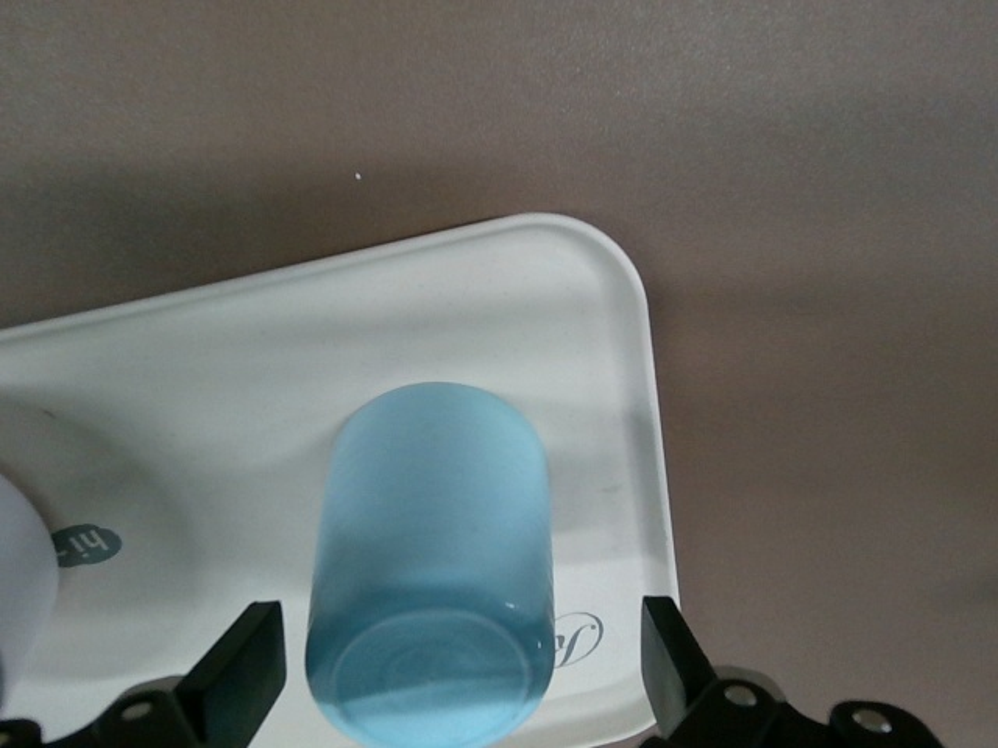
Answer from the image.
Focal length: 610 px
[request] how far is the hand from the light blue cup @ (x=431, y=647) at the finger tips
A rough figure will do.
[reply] 0.04 m.
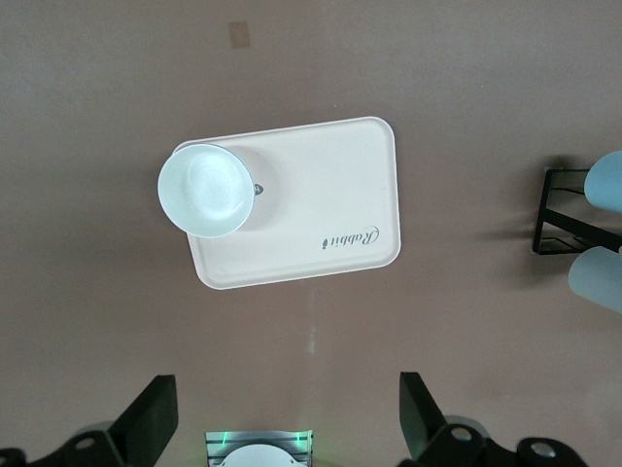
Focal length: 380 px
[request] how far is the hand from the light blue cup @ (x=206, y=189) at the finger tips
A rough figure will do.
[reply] 0.39 m.
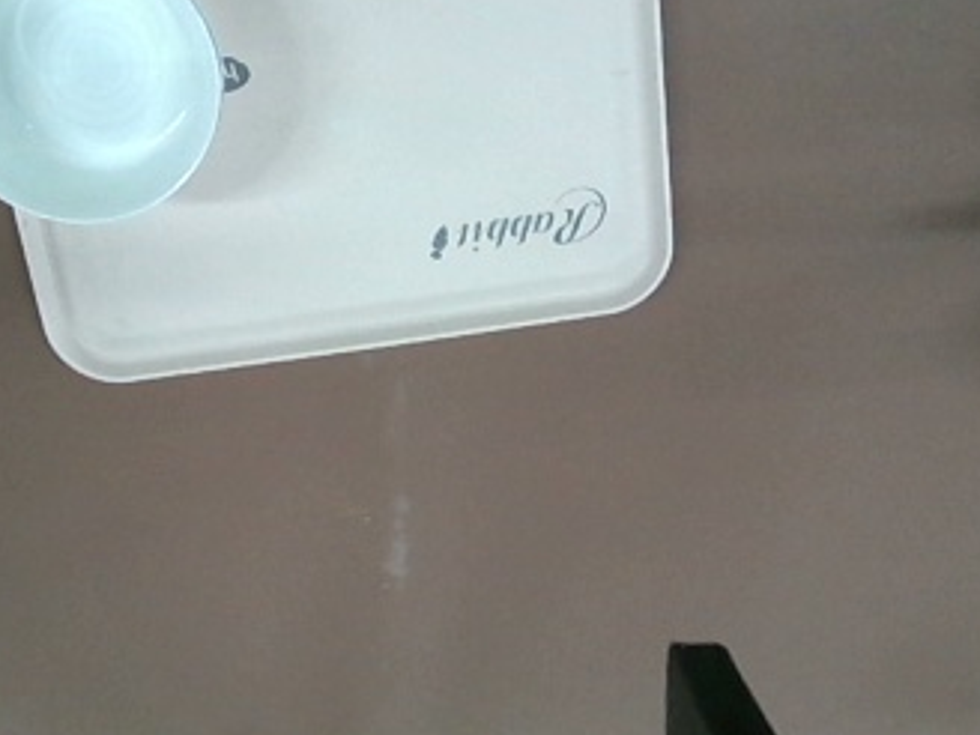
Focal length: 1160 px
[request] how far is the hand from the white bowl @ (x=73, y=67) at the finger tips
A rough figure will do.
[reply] 0.39 m.
